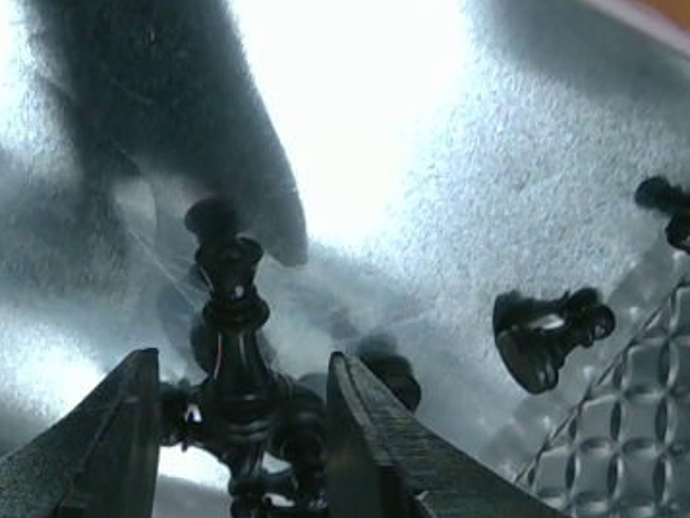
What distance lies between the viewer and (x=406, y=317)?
0.595ft

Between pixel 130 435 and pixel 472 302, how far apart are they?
99 millimetres

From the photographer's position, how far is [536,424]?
211 millimetres

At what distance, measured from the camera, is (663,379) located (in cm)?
19.0

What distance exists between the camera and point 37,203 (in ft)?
0.472

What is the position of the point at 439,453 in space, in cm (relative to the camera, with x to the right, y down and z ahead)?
(1.1, 2.3, 10.0)

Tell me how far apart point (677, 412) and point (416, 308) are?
0.196ft

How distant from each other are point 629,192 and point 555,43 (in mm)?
39

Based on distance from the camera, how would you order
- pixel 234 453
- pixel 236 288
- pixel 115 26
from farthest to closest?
pixel 234 453 > pixel 236 288 > pixel 115 26

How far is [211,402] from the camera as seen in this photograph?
0.168m

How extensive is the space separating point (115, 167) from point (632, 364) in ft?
0.412

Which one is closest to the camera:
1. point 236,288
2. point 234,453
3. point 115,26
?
point 115,26

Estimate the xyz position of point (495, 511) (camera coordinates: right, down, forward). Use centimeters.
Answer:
(1.4, 2.4, 8.2)

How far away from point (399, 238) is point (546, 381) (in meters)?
0.046

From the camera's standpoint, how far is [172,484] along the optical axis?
0.620 ft

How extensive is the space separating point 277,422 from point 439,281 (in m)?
0.045

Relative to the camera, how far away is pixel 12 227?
5.70 inches

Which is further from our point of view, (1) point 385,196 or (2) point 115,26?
(1) point 385,196

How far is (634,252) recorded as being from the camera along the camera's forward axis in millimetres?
188

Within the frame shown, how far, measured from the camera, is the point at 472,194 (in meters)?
0.168

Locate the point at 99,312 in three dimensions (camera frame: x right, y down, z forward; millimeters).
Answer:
(-48, 10, 160)

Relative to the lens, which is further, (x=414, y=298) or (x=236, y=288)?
(x=414, y=298)

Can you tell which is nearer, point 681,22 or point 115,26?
point 115,26
